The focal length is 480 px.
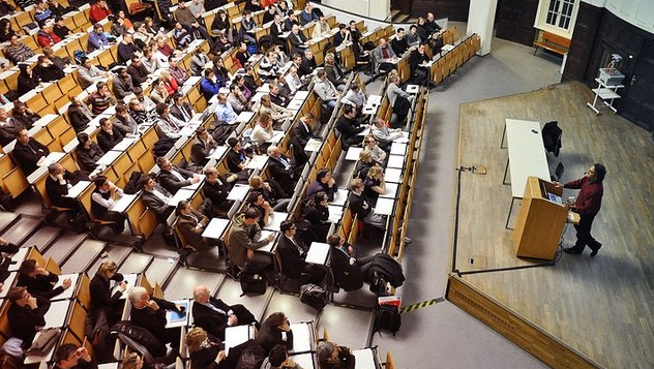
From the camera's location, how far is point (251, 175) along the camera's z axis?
6872 mm

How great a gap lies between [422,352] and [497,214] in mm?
2814

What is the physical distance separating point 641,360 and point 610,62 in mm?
7642

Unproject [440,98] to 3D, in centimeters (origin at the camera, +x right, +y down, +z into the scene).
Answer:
(260, -197, 1097)

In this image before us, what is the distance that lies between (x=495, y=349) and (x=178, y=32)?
381 inches

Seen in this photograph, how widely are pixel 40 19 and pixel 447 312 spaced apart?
11.0m

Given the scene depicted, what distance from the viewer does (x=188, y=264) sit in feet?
20.7

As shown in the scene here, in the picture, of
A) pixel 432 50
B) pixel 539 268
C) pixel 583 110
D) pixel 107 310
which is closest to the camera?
pixel 107 310

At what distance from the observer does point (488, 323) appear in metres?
5.71

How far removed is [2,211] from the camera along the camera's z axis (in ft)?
22.6

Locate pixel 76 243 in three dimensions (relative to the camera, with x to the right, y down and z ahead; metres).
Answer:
(-3.39, 0.80, 6.45)

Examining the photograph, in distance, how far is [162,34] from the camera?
11.2 metres

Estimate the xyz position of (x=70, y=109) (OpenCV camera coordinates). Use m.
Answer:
(-4.20, -1.24, 7.81)

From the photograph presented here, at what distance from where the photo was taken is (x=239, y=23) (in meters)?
12.2

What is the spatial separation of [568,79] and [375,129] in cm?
651

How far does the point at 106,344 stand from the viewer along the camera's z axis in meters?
4.82

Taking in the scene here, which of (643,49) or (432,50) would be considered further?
(432,50)

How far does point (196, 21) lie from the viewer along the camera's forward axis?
12112mm

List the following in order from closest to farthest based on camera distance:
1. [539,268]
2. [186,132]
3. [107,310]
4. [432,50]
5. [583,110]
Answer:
1. [107,310]
2. [539,268]
3. [186,132]
4. [583,110]
5. [432,50]

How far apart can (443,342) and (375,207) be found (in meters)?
2.11

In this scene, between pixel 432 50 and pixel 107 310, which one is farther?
pixel 432 50

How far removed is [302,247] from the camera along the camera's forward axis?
6029mm

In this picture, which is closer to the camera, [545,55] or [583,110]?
[583,110]
